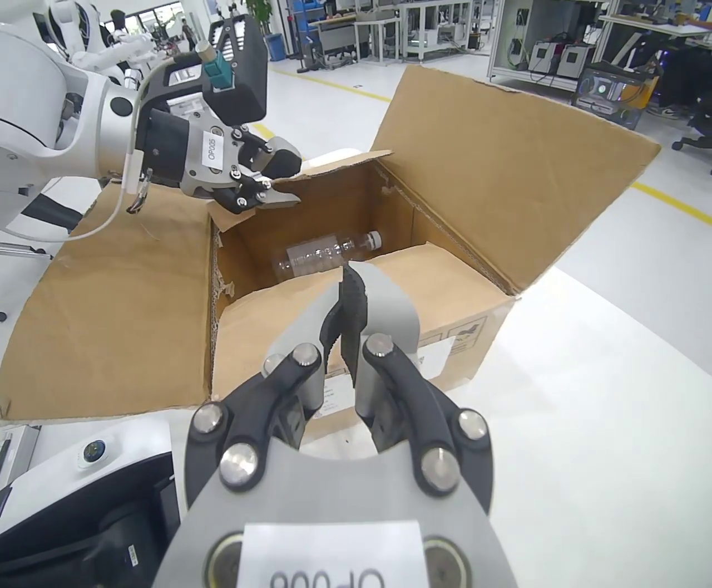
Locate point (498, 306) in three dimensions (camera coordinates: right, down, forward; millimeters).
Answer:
(114, 16, 197)

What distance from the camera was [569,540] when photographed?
209 mm

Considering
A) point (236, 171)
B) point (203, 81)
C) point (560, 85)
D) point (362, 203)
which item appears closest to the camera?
point (203, 81)

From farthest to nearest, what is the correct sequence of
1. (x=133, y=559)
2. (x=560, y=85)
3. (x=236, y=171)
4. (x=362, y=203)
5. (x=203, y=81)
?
(x=560, y=85)
(x=133, y=559)
(x=362, y=203)
(x=236, y=171)
(x=203, y=81)

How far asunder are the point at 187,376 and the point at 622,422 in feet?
1.398

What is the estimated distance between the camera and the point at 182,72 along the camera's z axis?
174mm

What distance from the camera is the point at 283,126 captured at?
2.855m

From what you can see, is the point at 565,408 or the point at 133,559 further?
the point at 133,559

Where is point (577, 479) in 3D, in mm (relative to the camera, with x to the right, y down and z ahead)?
(227, 190, 237)

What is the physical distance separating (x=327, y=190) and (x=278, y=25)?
248.15 inches

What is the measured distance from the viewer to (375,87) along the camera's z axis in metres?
3.398

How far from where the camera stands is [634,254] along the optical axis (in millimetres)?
1119

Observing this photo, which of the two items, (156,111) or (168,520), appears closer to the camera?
(156,111)

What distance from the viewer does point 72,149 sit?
0.176 metres

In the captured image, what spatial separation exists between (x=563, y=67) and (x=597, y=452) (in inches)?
133.49

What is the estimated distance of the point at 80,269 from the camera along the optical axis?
225mm

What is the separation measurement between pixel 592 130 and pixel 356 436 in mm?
340

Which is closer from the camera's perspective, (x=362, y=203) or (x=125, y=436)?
(x=362, y=203)

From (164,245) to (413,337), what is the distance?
0.267m

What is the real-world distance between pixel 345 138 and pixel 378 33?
3.063 m

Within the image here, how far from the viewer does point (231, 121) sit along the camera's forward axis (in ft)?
0.599

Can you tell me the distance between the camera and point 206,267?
0.843ft

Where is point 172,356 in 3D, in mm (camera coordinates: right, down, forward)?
(-128, 53, 195)
